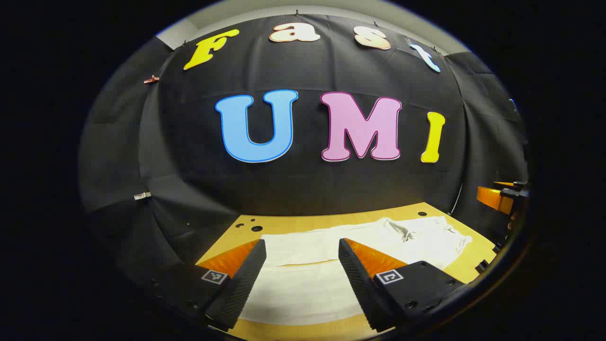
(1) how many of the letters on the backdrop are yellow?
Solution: Two of the letters are yellow.
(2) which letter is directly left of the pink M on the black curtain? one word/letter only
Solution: U
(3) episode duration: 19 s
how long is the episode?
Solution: 19 seconds
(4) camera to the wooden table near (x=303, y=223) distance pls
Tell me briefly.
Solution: Maybe 0.631 meters.
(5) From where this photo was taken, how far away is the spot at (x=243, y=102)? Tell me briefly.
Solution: Maybe 0.461 meters.
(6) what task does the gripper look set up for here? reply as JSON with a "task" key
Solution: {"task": "handling or folding a white cloth"}
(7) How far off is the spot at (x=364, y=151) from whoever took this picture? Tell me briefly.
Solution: Roughly 0.525 meters.
